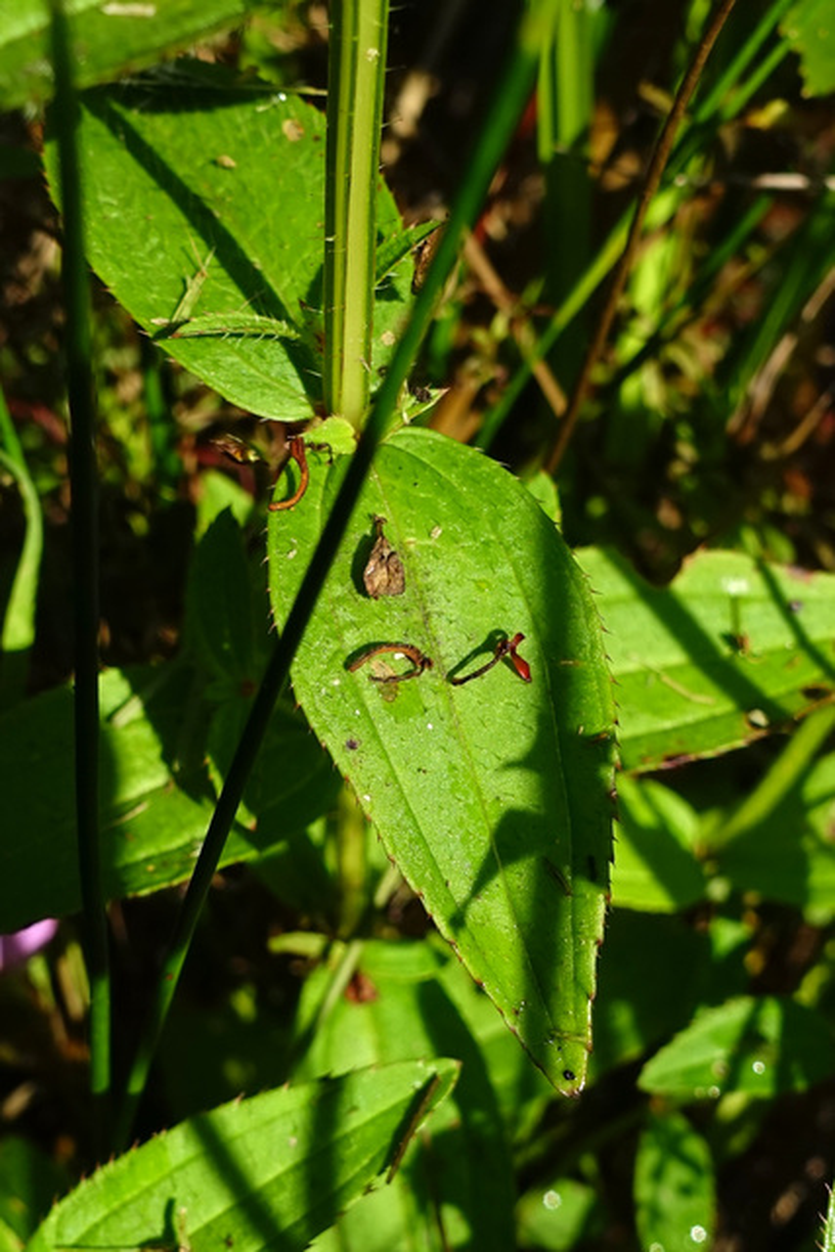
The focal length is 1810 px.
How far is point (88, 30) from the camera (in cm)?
11.2
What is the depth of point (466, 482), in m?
0.143
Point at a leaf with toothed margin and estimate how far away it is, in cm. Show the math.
Location: (480, 740)
Opposite edges: (386, 441), (573, 1092)
Apparent span = √((573 − 386)² + (1092 − 441)²) = 677 px
True span ≈ 5.0 cm
Depth = focal length × true span / apparent span = 1810 × 5.0 / 677 = 13.4 cm
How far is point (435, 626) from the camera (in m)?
0.137
